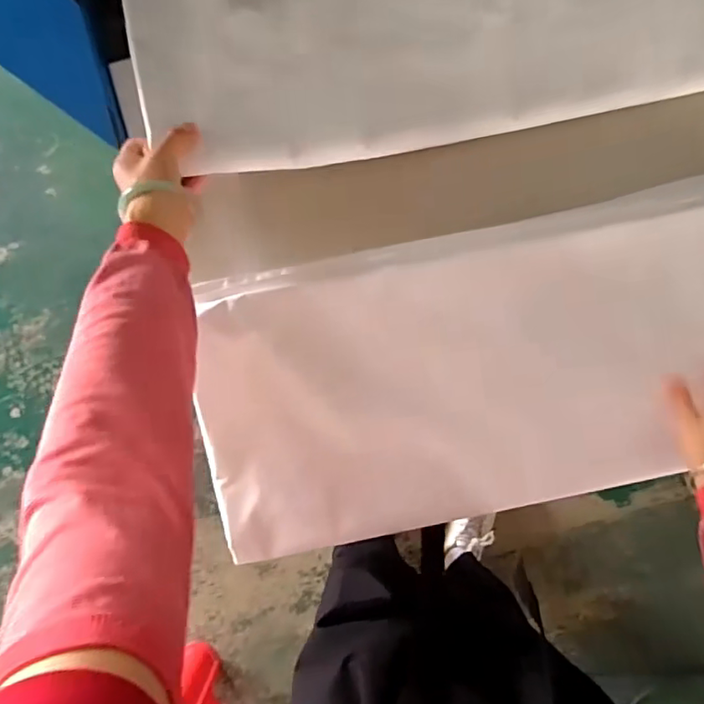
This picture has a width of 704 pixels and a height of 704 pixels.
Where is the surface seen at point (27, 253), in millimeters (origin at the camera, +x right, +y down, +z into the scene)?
(-736, -230, 1324)

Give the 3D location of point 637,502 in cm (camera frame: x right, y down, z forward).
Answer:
(63.1, 32.9, 119.5)

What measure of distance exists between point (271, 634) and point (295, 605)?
8.6 cm

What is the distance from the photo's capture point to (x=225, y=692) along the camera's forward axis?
131.4 centimetres

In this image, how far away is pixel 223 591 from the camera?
1.319 meters

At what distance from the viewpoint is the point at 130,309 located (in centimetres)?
40.5

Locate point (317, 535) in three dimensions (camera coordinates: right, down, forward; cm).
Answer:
(-3.3, 18.9, 59.0)

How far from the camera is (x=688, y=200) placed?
0.541 metres

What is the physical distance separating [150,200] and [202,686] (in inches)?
45.21

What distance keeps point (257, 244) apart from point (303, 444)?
233 millimetres

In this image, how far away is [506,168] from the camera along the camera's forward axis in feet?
2.036

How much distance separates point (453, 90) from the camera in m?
0.560

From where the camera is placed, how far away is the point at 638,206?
55.3cm

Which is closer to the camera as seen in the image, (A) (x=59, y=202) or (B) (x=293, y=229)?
(B) (x=293, y=229)

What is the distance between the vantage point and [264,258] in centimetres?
65.1

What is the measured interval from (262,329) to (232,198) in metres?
0.159

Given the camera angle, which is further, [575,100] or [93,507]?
[575,100]

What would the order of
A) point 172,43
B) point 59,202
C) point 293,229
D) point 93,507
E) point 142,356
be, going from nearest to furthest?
point 93,507, point 142,356, point 172,43, point 293,229, point 59,202

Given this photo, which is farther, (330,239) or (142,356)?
(330,239)

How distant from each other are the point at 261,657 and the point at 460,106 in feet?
4.088

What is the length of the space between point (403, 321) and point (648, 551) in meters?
0.964

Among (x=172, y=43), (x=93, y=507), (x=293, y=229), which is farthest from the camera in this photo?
(x=293, y=229)

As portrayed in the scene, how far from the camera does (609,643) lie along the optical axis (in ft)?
4.070
